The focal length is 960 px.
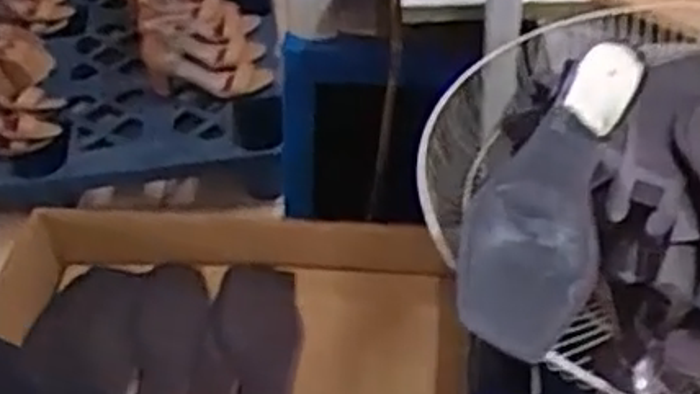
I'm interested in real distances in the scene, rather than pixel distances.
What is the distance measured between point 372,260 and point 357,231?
3.4 cm

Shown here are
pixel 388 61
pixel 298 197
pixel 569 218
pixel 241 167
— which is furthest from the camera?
pixel 241 167

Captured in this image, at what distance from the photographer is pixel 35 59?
2101 millimetres

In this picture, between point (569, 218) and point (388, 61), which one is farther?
point (388, 61)

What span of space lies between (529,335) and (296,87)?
0.735 m

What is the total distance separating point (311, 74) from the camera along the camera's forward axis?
1184mm

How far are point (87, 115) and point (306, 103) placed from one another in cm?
100.5

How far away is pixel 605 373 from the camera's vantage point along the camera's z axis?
51.3cm

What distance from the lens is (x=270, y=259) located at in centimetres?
101.0

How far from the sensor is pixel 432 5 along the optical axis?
3.095ft

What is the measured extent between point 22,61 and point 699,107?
1694 millimetres

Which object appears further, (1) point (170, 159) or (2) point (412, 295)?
(1) point (170, 159)

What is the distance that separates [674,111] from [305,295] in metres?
0.438

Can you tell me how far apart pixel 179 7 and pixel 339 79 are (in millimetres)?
1209

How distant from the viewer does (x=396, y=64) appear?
1.061m

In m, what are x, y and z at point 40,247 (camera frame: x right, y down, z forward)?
(-0.333, 0.055, 1.049)

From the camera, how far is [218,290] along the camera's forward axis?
3.227ft

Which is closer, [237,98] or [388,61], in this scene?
[388,61]

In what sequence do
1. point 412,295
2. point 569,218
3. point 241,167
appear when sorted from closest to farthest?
point 569,218 → point 412,295 → point 241,167

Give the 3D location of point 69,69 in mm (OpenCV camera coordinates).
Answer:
(-651, -296, 2269)

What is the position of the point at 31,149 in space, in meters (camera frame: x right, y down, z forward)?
(-0.626, -0.093, 1.925)

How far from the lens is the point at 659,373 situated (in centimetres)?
50.5

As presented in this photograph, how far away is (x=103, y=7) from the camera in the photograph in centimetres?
244.2
